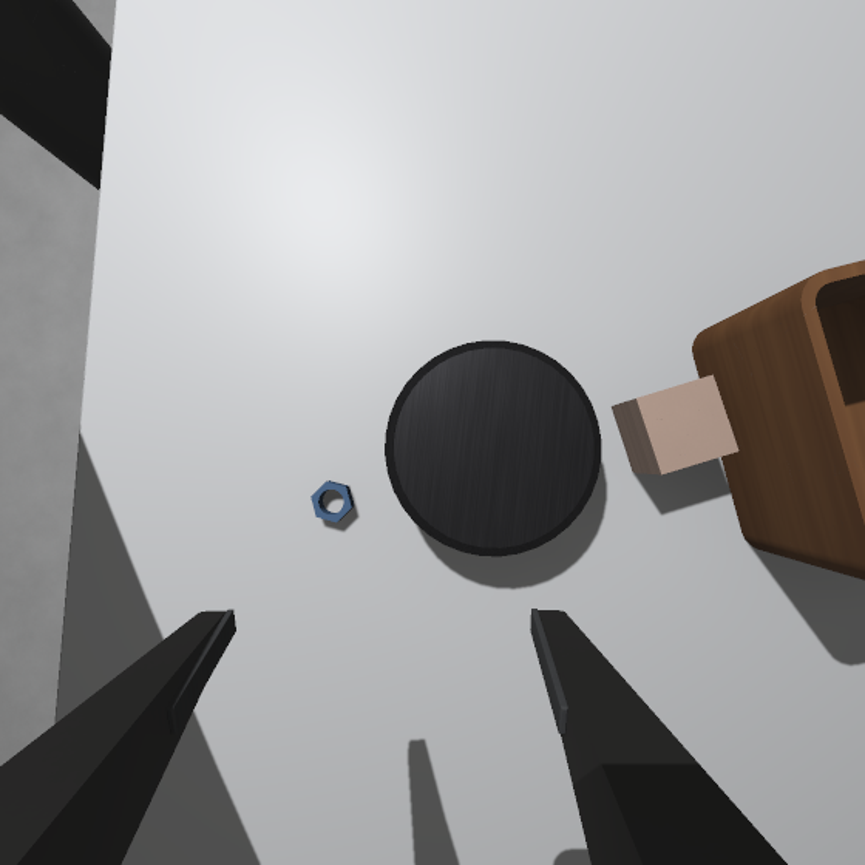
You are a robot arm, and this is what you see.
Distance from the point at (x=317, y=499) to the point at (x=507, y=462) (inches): 3.4
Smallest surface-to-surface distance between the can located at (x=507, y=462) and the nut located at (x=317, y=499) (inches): 0.8
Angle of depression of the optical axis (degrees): 87
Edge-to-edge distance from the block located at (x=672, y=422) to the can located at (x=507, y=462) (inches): 0.7
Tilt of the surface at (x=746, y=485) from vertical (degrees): 0
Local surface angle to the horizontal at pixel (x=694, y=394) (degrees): 0
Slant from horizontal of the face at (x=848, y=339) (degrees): 0
